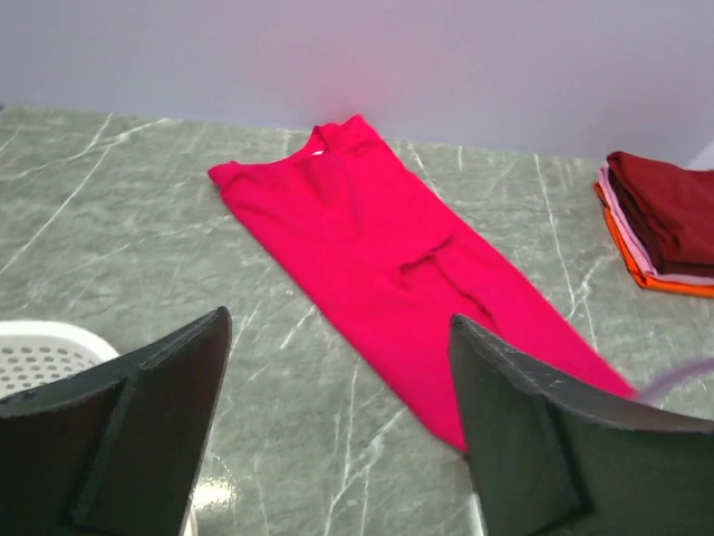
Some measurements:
Operator: Which side should I shove the basket at (40, 352) from, right or left, so it slides out of the frame across the closer side edge?
Robot: right
Operator: If someone accidentally deleted half the image and the part of the basket at (40, 352) vanished, which half went, left or right?
Robot: left
